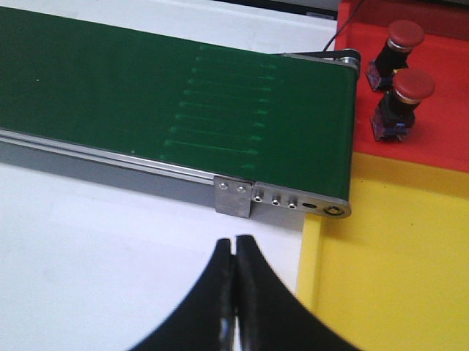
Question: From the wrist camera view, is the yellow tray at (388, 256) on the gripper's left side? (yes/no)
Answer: No

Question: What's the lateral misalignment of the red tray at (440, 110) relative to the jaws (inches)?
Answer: Right by 9.3 inches

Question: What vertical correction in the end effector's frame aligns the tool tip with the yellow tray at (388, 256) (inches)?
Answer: Down by 4.8 inches

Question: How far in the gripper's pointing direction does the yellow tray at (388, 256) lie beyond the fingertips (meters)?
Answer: 0.187 meters

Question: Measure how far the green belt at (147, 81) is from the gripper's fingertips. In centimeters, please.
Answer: 27.1 centimeters

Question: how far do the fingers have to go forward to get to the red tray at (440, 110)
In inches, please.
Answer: 12.8 inches

